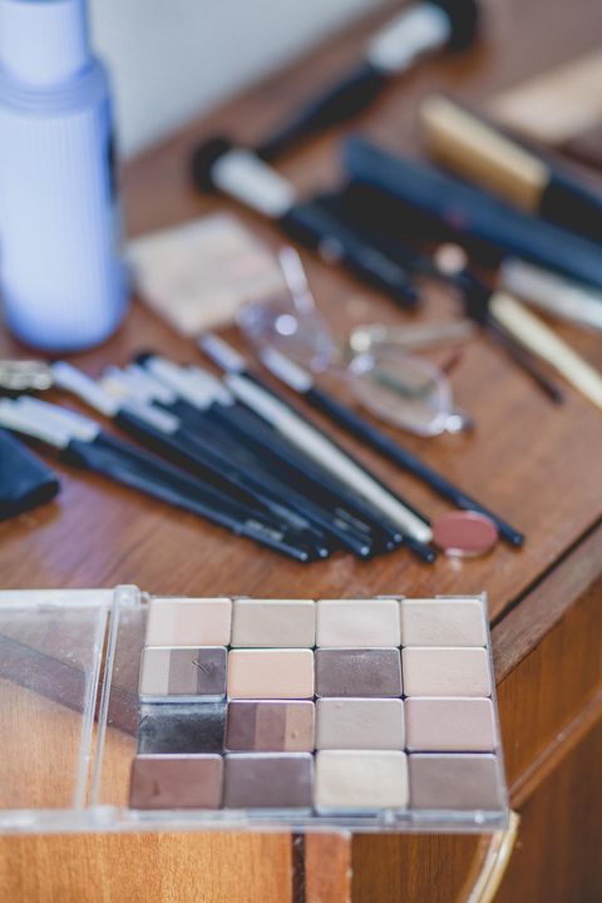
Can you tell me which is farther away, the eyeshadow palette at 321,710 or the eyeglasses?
the eyeglasses
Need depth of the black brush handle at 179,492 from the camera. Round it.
0.73 m
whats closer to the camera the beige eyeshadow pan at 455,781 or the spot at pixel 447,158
the beige eyeshadow pan at 455,781
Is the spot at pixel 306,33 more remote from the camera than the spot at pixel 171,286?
yes
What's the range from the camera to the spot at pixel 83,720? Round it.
0.64 m
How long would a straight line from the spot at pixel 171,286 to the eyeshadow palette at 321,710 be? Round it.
0.24 m
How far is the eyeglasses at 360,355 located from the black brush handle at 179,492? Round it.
0.11 m
